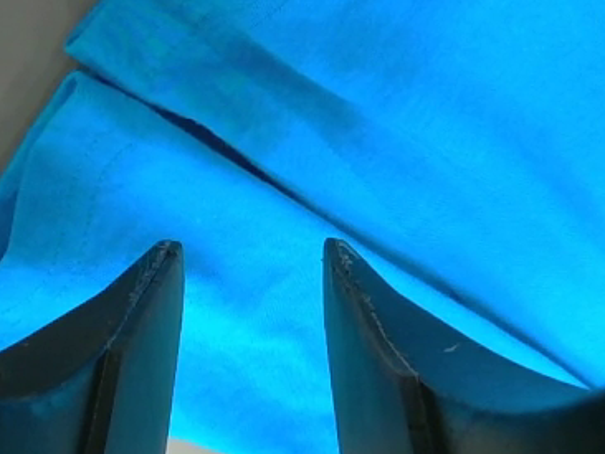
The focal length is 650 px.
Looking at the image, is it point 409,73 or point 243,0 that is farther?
point 409,73

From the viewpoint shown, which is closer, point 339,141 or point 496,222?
point 339,141

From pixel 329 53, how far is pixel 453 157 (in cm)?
5.8

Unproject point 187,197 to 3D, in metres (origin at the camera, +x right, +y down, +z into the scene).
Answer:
(-0.032, -0.008, 0.176)

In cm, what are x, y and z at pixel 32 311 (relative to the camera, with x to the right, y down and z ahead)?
(-7.0, 2.2, 16.4)

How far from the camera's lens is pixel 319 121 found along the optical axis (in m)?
0.169

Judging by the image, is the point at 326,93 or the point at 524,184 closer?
the point at 326,93

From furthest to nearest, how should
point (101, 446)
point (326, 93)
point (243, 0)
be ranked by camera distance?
point (326, 93) > point (243, 0) > point (101, 446)

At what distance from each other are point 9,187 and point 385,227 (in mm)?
111

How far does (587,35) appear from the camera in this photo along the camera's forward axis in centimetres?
18.9

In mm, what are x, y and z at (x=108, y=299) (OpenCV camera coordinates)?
(-32, 12, 104)

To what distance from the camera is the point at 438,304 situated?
9.21 inches

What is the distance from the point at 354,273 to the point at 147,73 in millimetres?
69

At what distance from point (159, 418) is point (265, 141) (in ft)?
0.257

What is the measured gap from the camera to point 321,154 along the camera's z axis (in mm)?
177

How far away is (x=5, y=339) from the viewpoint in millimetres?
165

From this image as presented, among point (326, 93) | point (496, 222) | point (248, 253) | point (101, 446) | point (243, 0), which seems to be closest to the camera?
point (101, 446)

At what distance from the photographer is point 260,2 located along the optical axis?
0.445ft

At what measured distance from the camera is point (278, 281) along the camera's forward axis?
0.207 m

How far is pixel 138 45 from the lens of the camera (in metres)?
0.143

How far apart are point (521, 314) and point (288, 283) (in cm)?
10.2

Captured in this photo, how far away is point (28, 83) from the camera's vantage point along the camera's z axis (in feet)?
0.477

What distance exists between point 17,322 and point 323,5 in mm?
111
